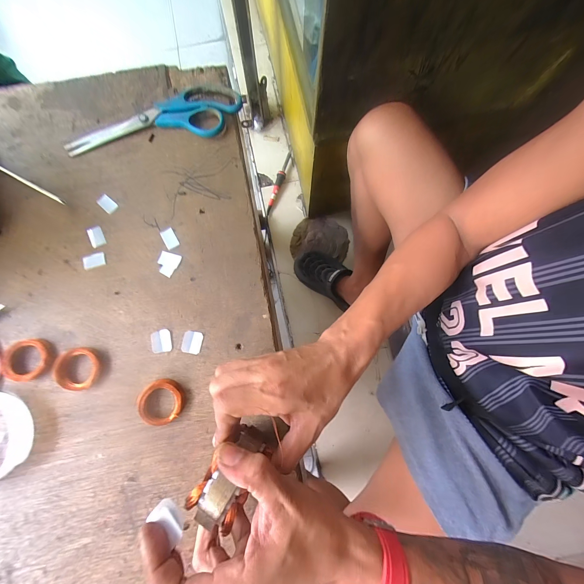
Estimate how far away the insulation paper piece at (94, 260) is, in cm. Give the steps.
Edges: (82, 264), (105, 257)
Physical size ≈ 2.8 cm
Size in the image = sqrt((105 - 82)^2 + (264 - 257)^2) = 24 px
Focal length ≈ 260 px
Depth = focal length * physical size / size in the image = 260 * 2.8 / 24 = 30.3 cm
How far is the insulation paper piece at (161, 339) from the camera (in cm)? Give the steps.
Edges: (161, 329), (161, 353)
Physical size ≈ 2.7 cm
Size in the image = 353 - 329 = 24 px
Depth = focal length * physical size / size in the image = 260 * 2.7 / 24 = 29.2 cm
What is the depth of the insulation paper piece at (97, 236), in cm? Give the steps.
Edges: (92, 227), (100, 247)
Physical size ≈ 2.6 cm
Size in the image = sqrt((100 - 92)^2 + (247 - 227)^2) = 22 px
Depth = focal length * physical size / size in the image = 260 * 2.6 / 22 = 30.7 cm
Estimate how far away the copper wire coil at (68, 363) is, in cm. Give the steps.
Edges: (53, 369), (102, 369)
Physical size ≈ 5.3 cm
Size in the image = 102 - 53 = 49 px
Depth = focal length * physical size / size in the image = 260 * 5.3 / 49 = 28.1 cm
